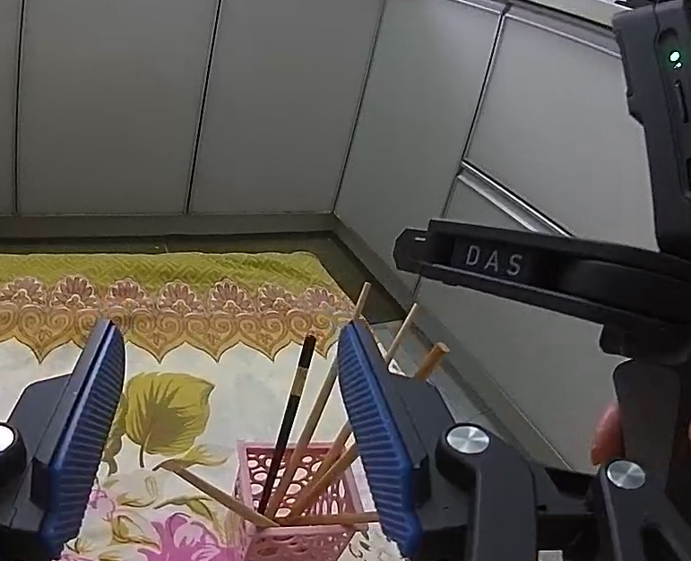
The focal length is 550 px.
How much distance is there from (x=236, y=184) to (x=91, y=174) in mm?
349

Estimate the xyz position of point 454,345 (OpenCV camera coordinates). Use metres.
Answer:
(0.230, 0.138, 1.138)

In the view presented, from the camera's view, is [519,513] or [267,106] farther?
[267,106]

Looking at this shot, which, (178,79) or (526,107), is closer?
(526,107)

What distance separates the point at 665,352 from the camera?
0.121 m

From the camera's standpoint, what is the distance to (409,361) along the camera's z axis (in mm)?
1178

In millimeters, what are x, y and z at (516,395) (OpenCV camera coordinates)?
(324, 219, 988)

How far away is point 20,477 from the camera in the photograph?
7.5 cm

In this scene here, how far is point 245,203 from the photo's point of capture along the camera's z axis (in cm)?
134.1

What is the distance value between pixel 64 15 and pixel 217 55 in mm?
336

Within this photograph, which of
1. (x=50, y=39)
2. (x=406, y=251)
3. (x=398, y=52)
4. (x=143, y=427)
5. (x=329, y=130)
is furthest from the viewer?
(x=329, y=130)

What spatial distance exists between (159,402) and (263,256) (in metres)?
0.307

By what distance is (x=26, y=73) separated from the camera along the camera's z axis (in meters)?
0.890

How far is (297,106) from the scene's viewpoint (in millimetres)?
1247

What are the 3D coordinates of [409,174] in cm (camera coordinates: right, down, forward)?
(14.4, -23.0, 120.5)

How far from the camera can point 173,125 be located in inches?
44.03

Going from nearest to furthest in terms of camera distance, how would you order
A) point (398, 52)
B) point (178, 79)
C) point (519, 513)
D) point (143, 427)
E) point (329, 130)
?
point (519, 513)
point (143, 427)
point (178, 79)
point (398, 52)
point (329, 130)

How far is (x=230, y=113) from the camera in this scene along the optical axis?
117.2 centimetres

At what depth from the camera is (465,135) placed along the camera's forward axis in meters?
1.045

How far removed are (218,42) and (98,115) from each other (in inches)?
11.71

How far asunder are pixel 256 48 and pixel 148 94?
0.257m

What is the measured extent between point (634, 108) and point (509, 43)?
2.913 feet
